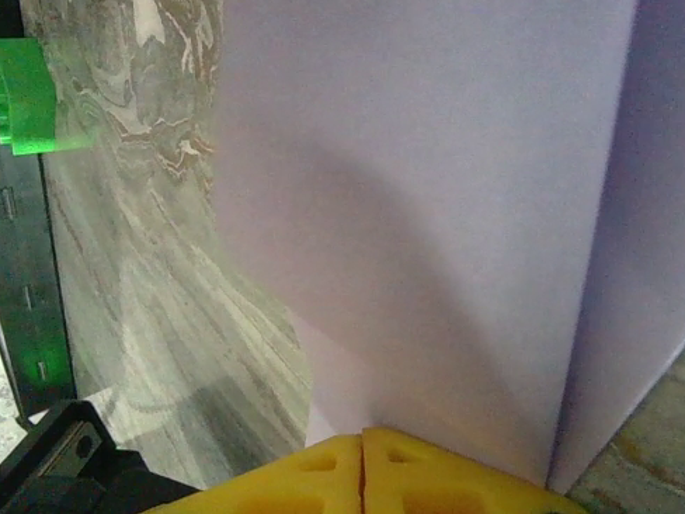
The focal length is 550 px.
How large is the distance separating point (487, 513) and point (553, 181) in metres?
0.04

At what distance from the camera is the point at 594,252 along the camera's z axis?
55 mm

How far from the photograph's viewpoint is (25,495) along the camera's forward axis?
13.9 centimetres

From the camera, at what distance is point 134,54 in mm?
156

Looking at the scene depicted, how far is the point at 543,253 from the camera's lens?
60 mm

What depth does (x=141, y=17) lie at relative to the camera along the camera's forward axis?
14.5cm

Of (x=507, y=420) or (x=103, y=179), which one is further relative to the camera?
(x=103, y=179)

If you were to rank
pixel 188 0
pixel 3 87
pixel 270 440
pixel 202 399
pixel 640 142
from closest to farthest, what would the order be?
pixel 640 142, pixel 188 0, pixel 270 440, pixel 202 399, pixel 3 87

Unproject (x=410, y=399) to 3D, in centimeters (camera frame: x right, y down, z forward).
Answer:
(1.1, 2.2, 8.5)

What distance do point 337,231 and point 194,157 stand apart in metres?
0.06

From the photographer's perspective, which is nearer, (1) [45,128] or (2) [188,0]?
(2) [188,0]

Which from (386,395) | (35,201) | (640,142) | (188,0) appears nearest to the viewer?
(640,142)

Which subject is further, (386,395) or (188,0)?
(188,0)

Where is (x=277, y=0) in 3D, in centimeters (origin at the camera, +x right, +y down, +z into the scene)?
(-1.1, -4.2, 8.8)

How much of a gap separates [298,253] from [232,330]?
5.2 cm

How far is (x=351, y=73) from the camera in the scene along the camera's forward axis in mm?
78

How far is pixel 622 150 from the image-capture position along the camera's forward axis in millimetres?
50

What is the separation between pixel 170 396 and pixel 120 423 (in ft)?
0.46

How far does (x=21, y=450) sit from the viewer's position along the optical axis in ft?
0.50

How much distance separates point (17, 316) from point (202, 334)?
0.29 meters

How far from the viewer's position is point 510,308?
65 mm

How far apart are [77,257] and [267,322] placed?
22.8 cm

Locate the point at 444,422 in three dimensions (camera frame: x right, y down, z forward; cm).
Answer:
(1.5, 2.4, 8.0)
